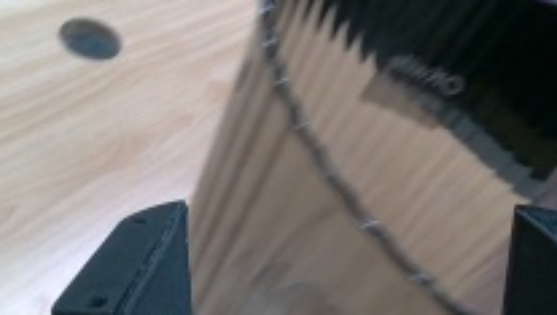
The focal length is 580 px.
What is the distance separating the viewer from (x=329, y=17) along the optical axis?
0.25m

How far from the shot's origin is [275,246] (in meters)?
0.17

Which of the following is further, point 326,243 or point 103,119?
point 103,119

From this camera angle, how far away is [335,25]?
0.26 metres

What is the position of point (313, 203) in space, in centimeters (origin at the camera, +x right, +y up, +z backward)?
(0.9, -1.2, -14.6)

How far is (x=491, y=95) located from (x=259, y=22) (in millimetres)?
164

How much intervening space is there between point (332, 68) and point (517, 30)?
8.9 centimetres

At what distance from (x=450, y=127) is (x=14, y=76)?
1.056 feet

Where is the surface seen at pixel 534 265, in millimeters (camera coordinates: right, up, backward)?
(39, -16, -87)

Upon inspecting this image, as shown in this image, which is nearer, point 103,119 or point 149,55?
point 103,119

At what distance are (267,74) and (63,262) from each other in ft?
0.87

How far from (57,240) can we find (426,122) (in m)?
0.24

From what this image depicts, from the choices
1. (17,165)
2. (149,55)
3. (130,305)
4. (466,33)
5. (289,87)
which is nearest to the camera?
(130,305)

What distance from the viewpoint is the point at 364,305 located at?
0.15m

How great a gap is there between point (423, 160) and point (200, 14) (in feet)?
1.13

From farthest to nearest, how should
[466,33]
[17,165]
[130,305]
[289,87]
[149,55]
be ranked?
[149,55]
[17,165]
[466,33]
[289,87]
[130,305]

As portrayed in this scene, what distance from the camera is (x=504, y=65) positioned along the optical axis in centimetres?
28.0

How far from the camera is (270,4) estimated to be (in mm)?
171

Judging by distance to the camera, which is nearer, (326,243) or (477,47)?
(326,243)

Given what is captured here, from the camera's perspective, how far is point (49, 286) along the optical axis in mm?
351

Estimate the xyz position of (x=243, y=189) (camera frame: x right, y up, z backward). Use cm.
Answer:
(-1.0, -1.0, -17.4)

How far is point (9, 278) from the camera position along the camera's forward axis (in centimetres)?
34.5

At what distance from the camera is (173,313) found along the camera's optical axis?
3.52 inches
